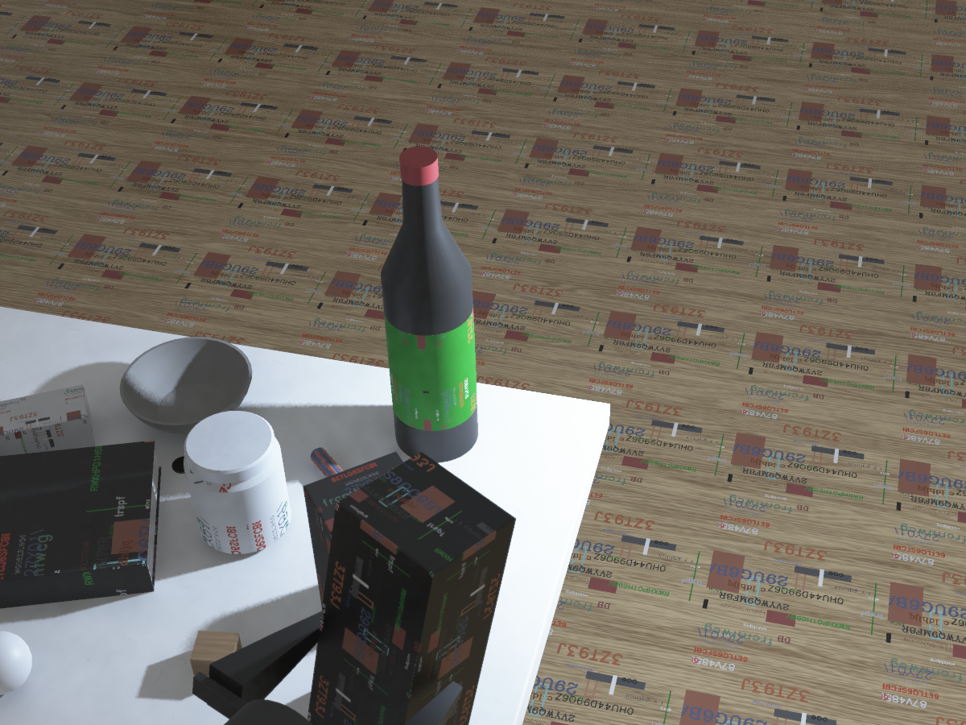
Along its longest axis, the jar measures 0.4 ft.
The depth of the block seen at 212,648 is 3.8 ft.
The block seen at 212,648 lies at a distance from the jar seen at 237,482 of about 0.4 ft.
